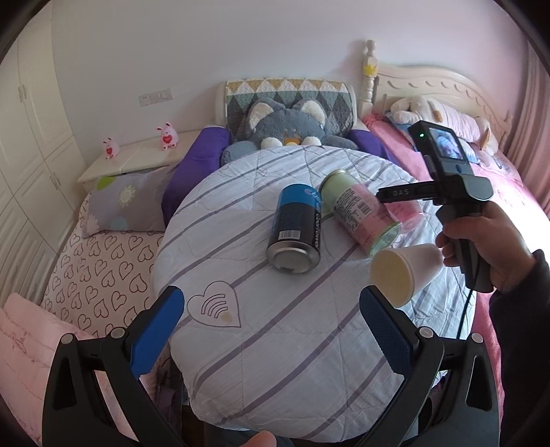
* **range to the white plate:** Can't see any white plate.
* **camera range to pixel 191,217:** 13.5 inches.
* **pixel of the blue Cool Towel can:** 296,230
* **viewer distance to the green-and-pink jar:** 10.6 inches.
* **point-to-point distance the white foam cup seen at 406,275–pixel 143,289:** 33.3 inches.
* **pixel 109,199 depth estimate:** 34.7 inches.
